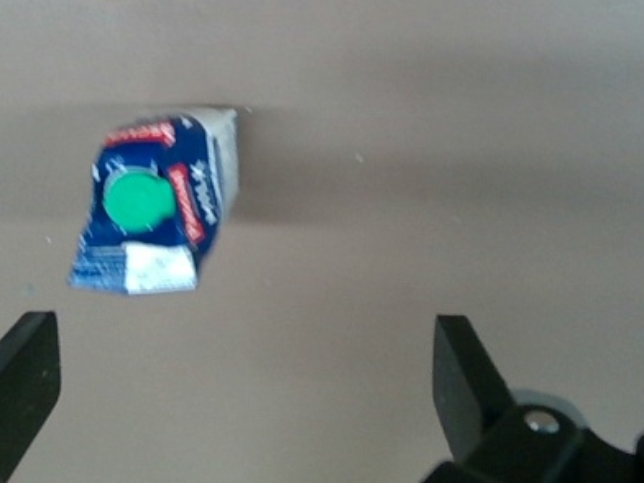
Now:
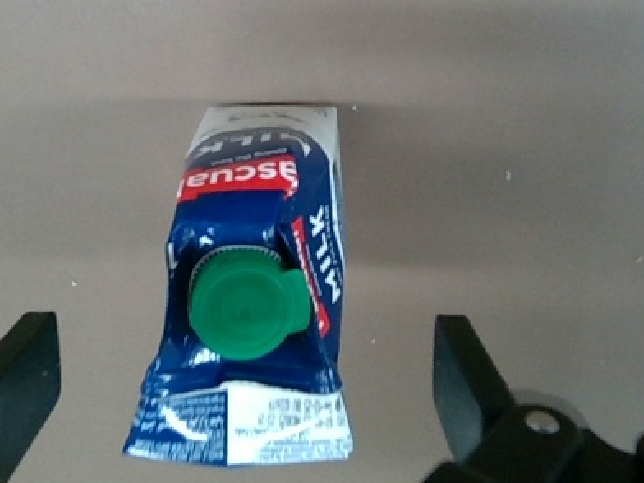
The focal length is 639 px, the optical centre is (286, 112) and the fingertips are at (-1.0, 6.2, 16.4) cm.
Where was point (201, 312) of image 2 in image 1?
[111, 204]
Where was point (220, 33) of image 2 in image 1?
[153, 57]
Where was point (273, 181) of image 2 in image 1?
[158, 136]
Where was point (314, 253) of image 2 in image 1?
[193, 187]
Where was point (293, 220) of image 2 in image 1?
[174, 162]
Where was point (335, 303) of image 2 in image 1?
[211, 224]
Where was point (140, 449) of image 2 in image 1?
[77, 281]
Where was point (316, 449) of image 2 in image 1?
[176, 284]
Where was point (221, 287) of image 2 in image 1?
[123, 190]
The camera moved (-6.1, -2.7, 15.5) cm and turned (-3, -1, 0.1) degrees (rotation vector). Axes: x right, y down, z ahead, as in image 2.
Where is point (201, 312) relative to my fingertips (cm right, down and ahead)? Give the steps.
Match in image 1: (111, 204)
Lens distortion: small
Without the rotation = (111, 204) rotated by (3, 1, -0.1) degrees = (124, 170)
Shift in y = 170 − 312 = -142 px
Pixels from centre = 170 − 112 = 58 px
Depth = (focal length × move down − pixels from centre × move ahead) / shift = (639 × (-2.7) − 58 × 15.5) / (-142) = (-1725.3 − 899) / (-142) = -2624.3 / (-142) = 18.5 cm
Right of the camera = (x − centre x) × depth / focal length = (201 − 286) × 18.5 / 639 = -2.5 cm
Down from the camera = (y − centre y) × depth / focal length = (312 − 112) × 18.5 / 639 = 5.8 cm
From the fingertips = (right, down, depth) − fingertips = (-2.5, 5.8, 18.5) − (-1.0, 6.2, 16.4) = (-1.5, -0.4, 2.1) cm
If I closed now, would that point be between the fingertips? no
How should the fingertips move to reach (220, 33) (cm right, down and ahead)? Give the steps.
Match in image 1: (153, 57)
Lens distortion: small
Without the rotation = (153, 57) rotated by (3, 1, -0.1) degrees = (164, 24)
Shift in x = 164 − 220 = -56 px
Pixels from centre = 164 − 286 = -122 px
Depth = (focal length × move right − pixels from centre × move ahead) / shift = (639 × (-6.1) − (-122) × 15.5) / (-56) = (-3897.9 − (-1891)) / (-56) = -2006.9 / (-56) = 35.8 cm
Right of the camera = (x − centre x) × depth / focal length = (220 − 286) × 35.8 / 639 = -3.7 cm
Down from the camera = (y − centre y) × depth / focal length = (33 − 112) × 35.8 / 639 = -4.4 cm
From the fingertips = (right, down, depth) − fingertips = (-3.7, -4.4, 35.8) − (-1.0, 6.2, 16.4) = (-2.7, -10.6, 19.4) cm
If I closed now, would that point be between the fingertips? no
